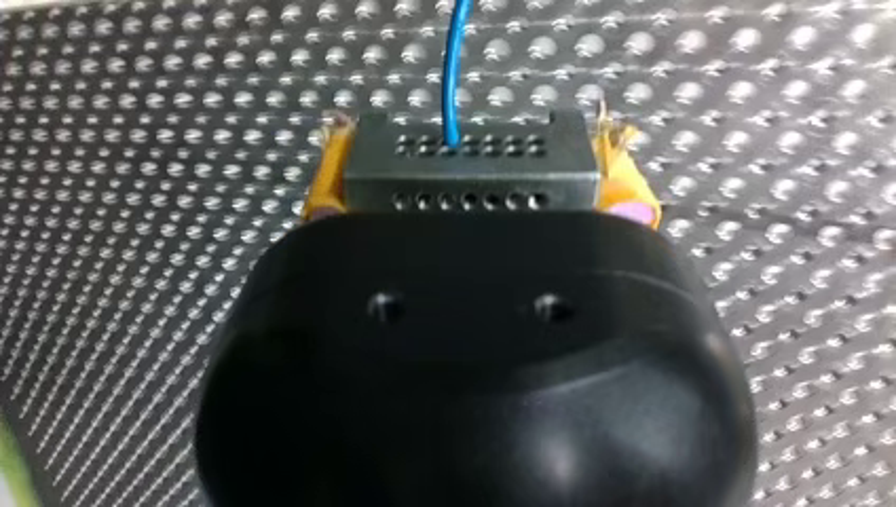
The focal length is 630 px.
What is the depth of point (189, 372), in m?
0.436
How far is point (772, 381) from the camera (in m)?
0.298
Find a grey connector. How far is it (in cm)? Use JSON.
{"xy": [520, 167], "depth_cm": 10.3}
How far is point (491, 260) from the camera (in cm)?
7.8
